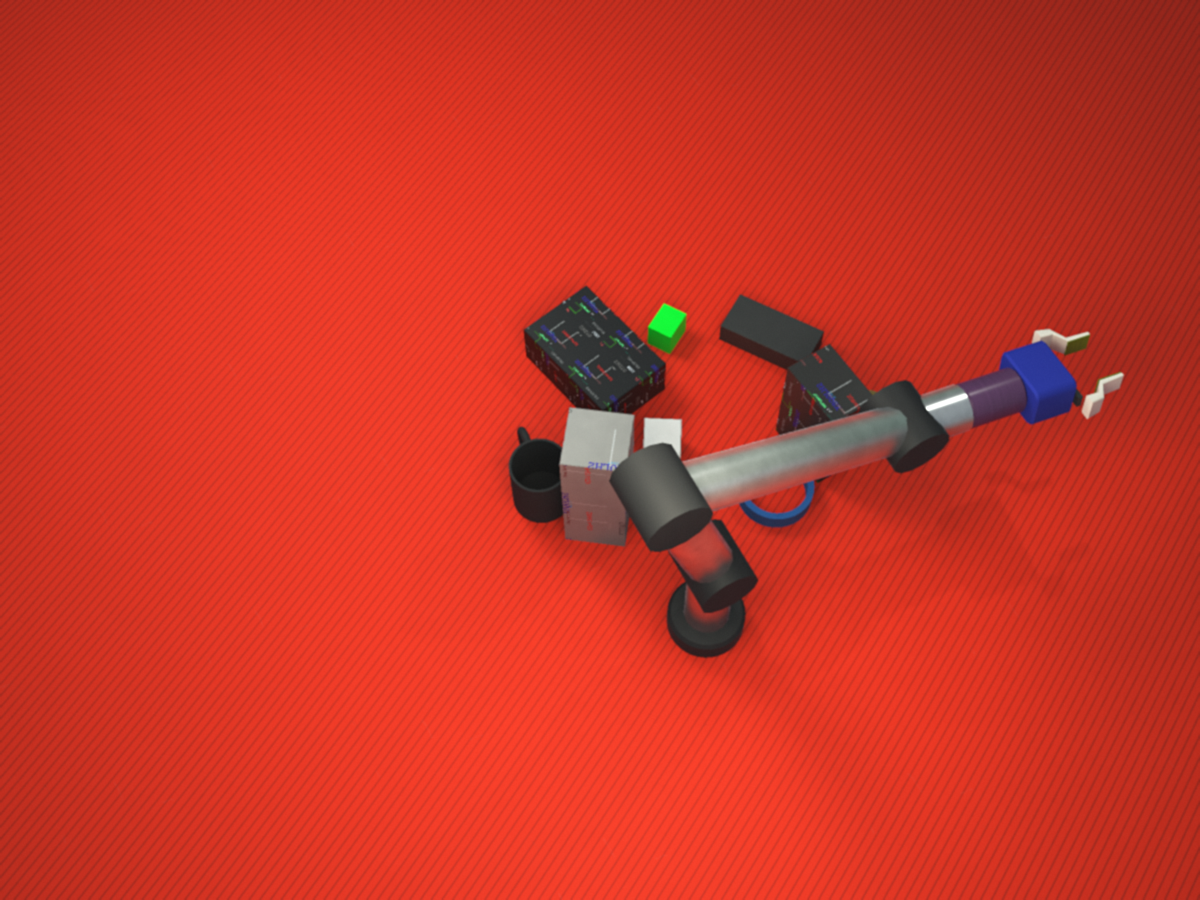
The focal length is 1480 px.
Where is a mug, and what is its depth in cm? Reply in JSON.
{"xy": [536, 474], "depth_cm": 181.0}
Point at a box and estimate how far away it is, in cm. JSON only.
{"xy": [769, 333], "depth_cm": 186.7}
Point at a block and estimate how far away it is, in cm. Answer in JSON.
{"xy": [666, 328], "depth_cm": 186.4}
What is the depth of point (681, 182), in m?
2.022
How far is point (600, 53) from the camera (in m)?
2.133
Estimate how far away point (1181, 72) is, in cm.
210.4
